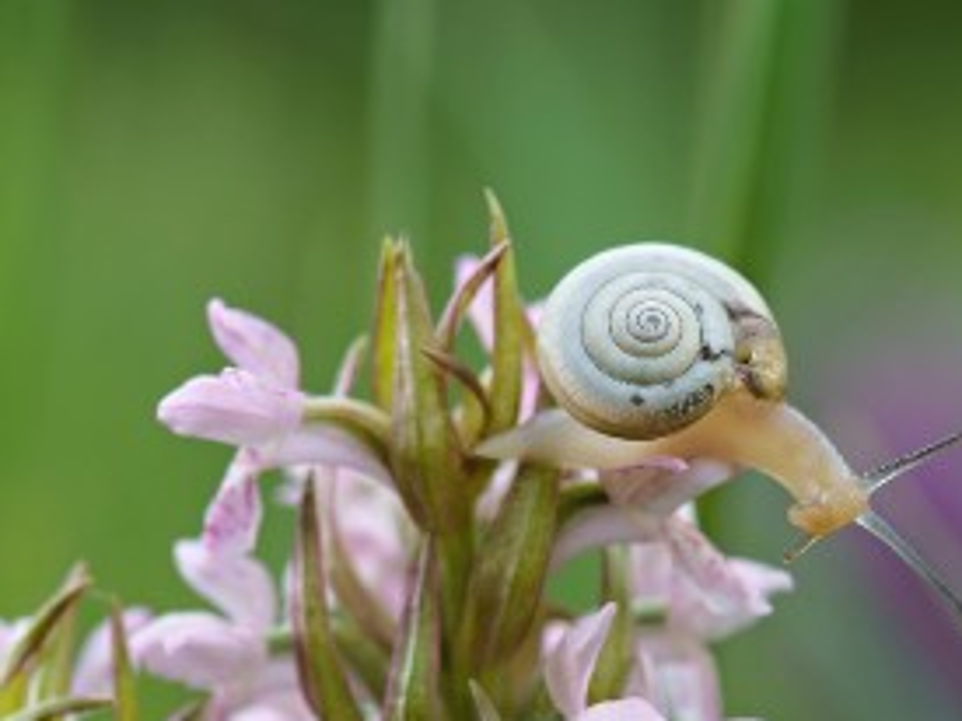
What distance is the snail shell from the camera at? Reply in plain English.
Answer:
About 25.4 cm.
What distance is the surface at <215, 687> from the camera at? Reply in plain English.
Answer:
About 27.8 cm.
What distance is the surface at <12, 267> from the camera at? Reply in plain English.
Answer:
About 37.3 cm.
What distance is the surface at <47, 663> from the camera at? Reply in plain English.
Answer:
About 27.0 cm.
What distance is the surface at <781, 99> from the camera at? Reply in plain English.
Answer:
About 34.7 cm.
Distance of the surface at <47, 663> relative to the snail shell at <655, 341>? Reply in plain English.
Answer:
I'd say 4.1 cm.
